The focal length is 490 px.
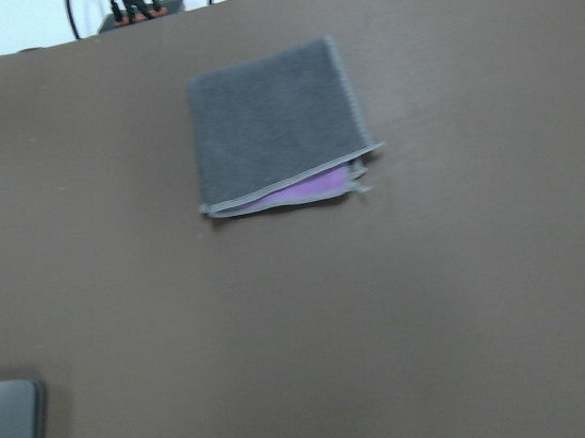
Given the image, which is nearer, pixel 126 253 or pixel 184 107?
pixel 126 253

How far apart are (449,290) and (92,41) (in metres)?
0.365

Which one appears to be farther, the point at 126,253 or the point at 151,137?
the point at 151,137

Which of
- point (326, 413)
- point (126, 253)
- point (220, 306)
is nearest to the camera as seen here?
point (326, 413)

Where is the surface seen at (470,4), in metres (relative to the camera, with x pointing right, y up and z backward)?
(0.140, 0.168, -0.388)

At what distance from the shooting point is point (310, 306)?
341mm

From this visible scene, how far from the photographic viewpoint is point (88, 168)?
39.8 cm

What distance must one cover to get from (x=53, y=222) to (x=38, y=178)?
44 mm

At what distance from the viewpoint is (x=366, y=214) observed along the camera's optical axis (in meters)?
0.353

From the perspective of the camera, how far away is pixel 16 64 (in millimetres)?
440

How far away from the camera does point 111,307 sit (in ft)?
1.187

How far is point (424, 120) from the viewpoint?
367 mm

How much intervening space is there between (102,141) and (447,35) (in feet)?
0.947

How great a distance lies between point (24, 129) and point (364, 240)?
0.998 ft

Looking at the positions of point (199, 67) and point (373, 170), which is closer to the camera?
point (373, 170)

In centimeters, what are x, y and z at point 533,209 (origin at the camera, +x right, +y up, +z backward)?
(16.4, 0.6, -33.7)

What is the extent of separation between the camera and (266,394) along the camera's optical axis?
329 millimetres

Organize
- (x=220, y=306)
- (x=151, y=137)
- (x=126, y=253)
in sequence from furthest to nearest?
(x=151, y=137) > (x=126, y=253) > (x=220, y=306)

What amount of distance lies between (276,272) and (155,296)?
9.1cm

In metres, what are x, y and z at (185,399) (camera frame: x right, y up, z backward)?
(-0.073, -0.123, -0.336)

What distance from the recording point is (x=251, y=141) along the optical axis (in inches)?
14.66

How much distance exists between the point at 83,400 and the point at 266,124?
24.0cm

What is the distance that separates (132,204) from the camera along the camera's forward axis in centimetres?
38.4
